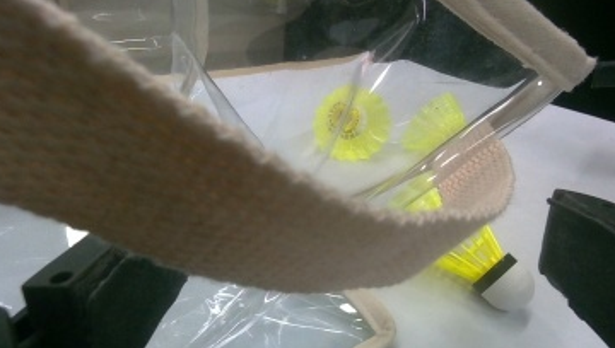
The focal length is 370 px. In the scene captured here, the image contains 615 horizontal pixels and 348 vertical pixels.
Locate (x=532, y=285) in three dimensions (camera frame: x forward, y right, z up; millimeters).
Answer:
(181, 114, -57)

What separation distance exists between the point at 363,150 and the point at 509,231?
135 mm

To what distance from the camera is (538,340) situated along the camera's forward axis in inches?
6.83

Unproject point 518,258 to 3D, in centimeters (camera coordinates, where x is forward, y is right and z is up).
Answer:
(22.7, 13.4, -5.4)

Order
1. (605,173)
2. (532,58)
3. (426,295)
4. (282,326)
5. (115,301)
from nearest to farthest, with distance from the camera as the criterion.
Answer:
(115,301), (532,58), (282,326), (426,295), (605,173)

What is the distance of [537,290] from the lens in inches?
8.00

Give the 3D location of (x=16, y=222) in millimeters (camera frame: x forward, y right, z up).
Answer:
(210, -160, -27)

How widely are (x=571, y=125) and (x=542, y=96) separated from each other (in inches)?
17.72

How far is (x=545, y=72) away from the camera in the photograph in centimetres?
11.4

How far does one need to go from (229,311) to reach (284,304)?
0.025m

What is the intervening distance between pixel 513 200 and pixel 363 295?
0.592 feet

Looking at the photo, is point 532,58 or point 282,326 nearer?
point 532,58

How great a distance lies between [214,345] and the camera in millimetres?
154

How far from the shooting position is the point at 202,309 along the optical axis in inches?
6.63

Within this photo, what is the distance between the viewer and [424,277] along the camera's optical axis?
205mm

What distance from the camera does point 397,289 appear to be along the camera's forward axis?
0.640 feet

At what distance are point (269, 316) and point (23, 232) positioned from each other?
143 mm

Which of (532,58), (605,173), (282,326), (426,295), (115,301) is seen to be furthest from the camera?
(605,173)

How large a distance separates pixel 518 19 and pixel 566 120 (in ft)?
1.597

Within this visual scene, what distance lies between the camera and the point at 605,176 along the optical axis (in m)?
0.348

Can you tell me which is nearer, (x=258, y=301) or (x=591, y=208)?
(x=591, y=208)

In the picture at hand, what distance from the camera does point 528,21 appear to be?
108mm

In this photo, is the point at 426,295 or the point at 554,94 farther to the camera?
the point at 426,295
